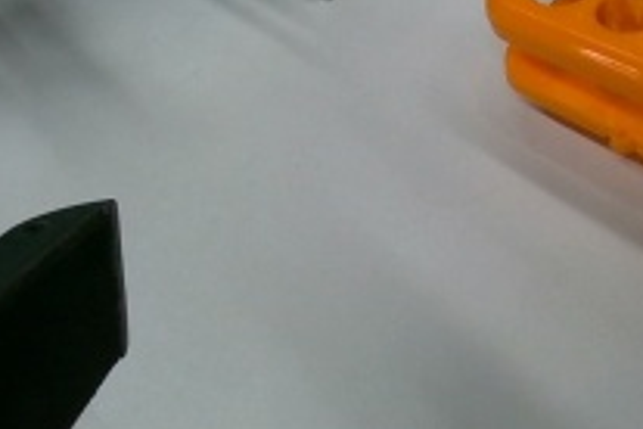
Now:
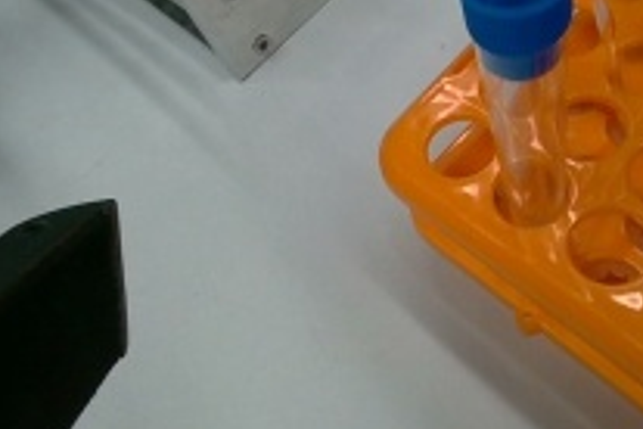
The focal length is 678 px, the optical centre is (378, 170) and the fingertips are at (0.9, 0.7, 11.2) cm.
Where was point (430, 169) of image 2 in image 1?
[536, 3]
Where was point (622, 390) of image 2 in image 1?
out of view
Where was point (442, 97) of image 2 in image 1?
out of view
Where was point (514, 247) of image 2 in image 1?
[623, 48]
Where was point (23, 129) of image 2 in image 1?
[121, 51]
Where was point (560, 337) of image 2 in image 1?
out of view
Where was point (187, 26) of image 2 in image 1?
out of view
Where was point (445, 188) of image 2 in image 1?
[552, 13]
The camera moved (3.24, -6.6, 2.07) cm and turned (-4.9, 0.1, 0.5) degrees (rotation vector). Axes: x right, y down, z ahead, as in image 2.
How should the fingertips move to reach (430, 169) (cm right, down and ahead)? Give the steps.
Same point in image 1: (536, 3)
Lens distortion: small
With the camera's turn undone = (536, 3) rotated by (4.9, -0.1, -0.5) degrees = (537, -61)
Parallax in y = -61 - 169 = -230 px
Pixels from centre = -61 - 170 = -231 px
Depth = (focal length · move down - pixels from centre · move ahead) / parallax = (678 · (-6.6) - (-231) · 2.07) / (-230) = (-4474.8 - (-478.17)) / (-230) = -3996.63 / (-230) = 17.4 cm
Right of the camera = (x - centre x) · depth / focal length = (430 - 378) · 17.4 / 678 = 1.3 cm
Down from the camera = (y - centre y) · depth / focal length = (169 - 170) · 17.4 / 678 = 0.0 cm
Offset = (right, down, depth) - fingertips = (1.3, 0.0, 17.4) - (0.9, 0.7, 11.2) = (0.4, -0.7, 6.2) cm
Between the fingers? no
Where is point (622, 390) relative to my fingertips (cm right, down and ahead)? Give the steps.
Same point in image 1: out of view, so can't triangulate
Depth by eye ≈ 16.0 cm
Right of the camera = (x - centre x) · depth / focal length = (622 - 378) · 16.0 / 678 = 5.8 cm
Down from the camera = (y - centre y) · depth / focal length = (390 - 170) · 16.0 / 678 = 5.2 cm
Offset = (right, down, depth) - fingertips = (5.8, 5.2, 16.0) - (0.9, 0.7, 11.2) = (4.9, 4.5, 4.8) cm
Between the fingers? no
